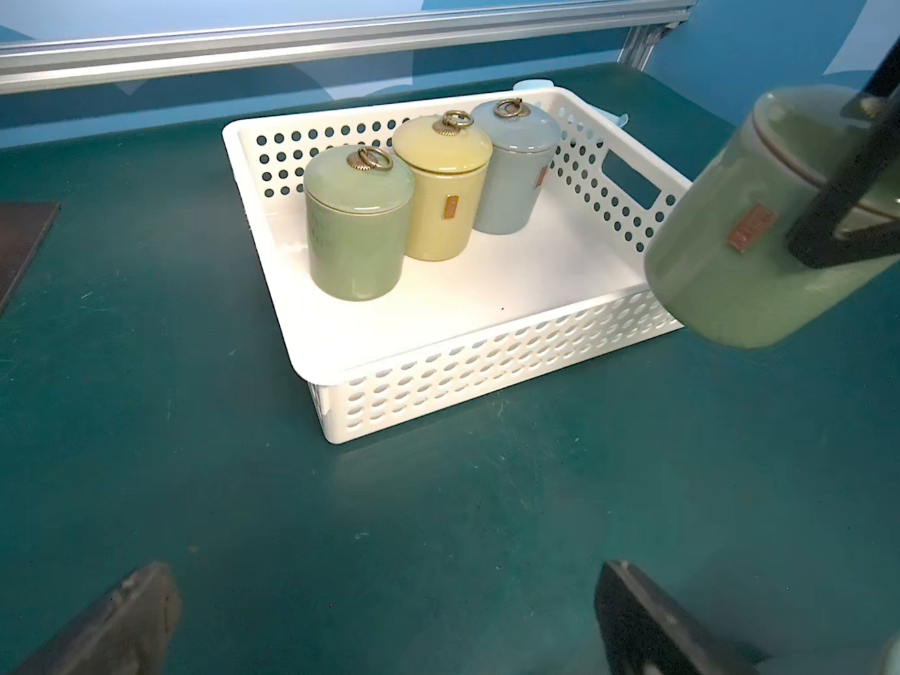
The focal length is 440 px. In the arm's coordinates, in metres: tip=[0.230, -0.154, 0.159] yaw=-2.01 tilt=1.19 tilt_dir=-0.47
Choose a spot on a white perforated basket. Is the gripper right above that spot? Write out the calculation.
White perforated basket: pixel (449, 372)
Going straight down, the gripper lands at: (364, 661)
Error right in the picture ≈ 0.044 m
Error up in the picture ≈ 0.126 m
Picture right, in the arm's axes = (cos(yaw), sin(yaw)) = (cos(-2.01), sin(-2.01)) = (-0.425, -0.905)
Picture up, in the arm's axes = (-sin(yaw), cos(yaw)) = (0.905, -0.425)
Move = error right * picture right + error up * picture up = 0.044 * (-0.425, -0.905) + 0.126 * (0.905, -0.425) = (0.095, -0.093) m
New position = tip + move = (0.230, -0.154) + (0.095, -0.093) = (0.325, -0.247) m
Length of the move = sqrt(0.095^2 + (-0.093)^2) = 0.133 m
Lined up (within 0.02 m)? 0.133 >= 0.02, so no
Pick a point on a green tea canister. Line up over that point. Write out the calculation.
Green tea canister: pixel (753, 221)
Going straight down, the gripper lands at: (364, 661)
Error right in the picture ≈ 0.147 m
Error up in the picture ≈ 0.121 m
Picture right, in the arm's axes = (cos(yaw), sin(yaw)) = (cos(-2.01), sin(-2.01)) = (-0.425, -0.905)
Picture up, in the arm's axes = (-sin(yaw), cos(yaw)) = (0.905, -0.425)
Move = error right * picture right + error up * picture up = 0.147 * (-0.425, -0.905) + 0.121 * (0.905, -0.425) = (0.047, -0.184) m
New position = tip + move = (0.230, -0.154) + (0.047, -0.184) = (0.277, -0.338) m
Length of the move = sqrt(0.047^2 + (-0.184)^2) = 0.190 m
Lined up already (within 0.02 m)? 0.190 >= 0.02, so no
